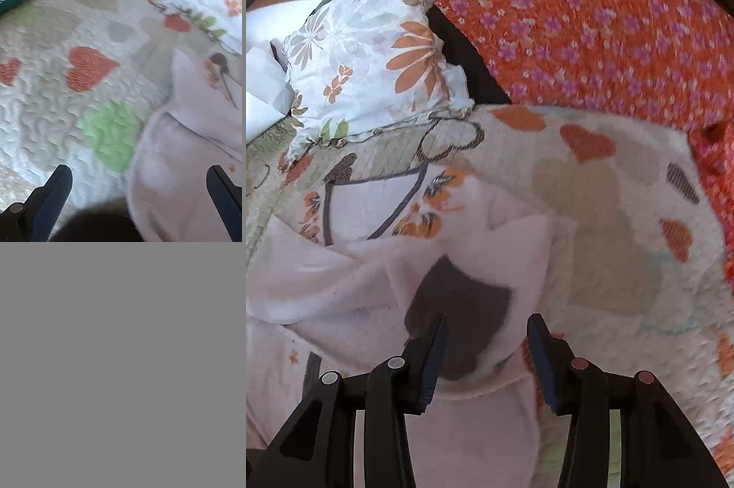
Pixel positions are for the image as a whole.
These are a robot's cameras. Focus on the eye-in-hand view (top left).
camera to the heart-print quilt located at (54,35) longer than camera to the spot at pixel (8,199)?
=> yes
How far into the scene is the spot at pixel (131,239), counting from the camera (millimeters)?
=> 205 millimeters
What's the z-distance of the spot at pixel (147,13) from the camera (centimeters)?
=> 43 centimeters
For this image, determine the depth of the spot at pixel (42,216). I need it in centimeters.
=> 7 centimeters
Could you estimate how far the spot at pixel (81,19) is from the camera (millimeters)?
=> 333 millimeters
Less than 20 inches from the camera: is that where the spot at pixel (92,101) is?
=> yes
